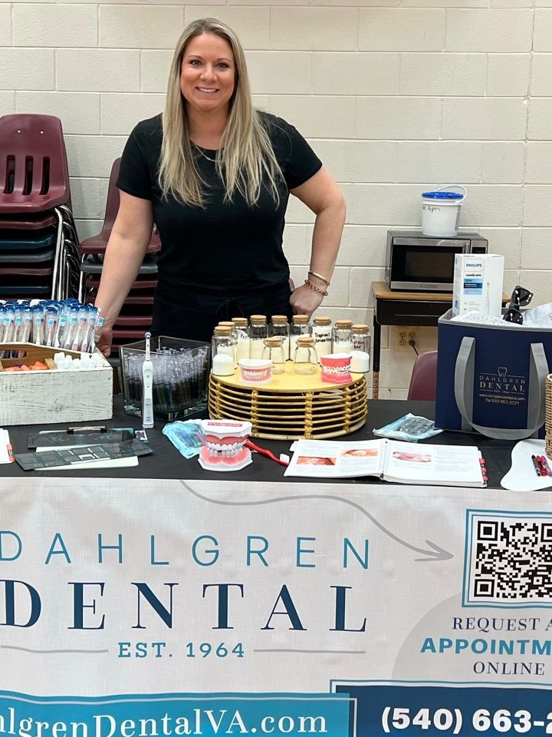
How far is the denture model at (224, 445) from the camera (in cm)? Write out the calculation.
Edge pixels: (197, 458), (251, 458)
True size ≈ 10.8 cm
Size in the image = 251 - 197 = 54 px
Focal length ≈ 1040 px
Depth = focal length * true size / size in the image = 1040 * 10.8 / 54 = 208.0 cm
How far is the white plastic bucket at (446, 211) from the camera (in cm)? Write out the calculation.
Edge pixels: (443, 187), (443, 238)
True size ≈ 22.7 cm
Size in the image = 238 - 187 = 51 px
Depth = focal length * true size / size in the image = 1040 * 22.7 / 51 = 462.9 cm
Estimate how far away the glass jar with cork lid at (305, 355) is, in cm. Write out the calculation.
Edge pixels: (304, 335), (305, 374)
True size ≈ 8.9 cm
Size in the image = sqrt((305 - 304)^2 + (374 - 335)^2) = 39 px
Depth = focal length * true size / size in the image = 1040 * 8.9 / 39 = 237.3 cm
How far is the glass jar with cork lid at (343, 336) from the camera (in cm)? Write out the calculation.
Edge pixels: (343, 319), (342, 353)
True size ≈ 7.6 cm
Size in the image = sqrt((343 - 342)^2 + (353 - 319)^2) = 34 px
Depth = focal length * true size / size in the image = 1040 * 7.6 / 34 = 232.5 cm
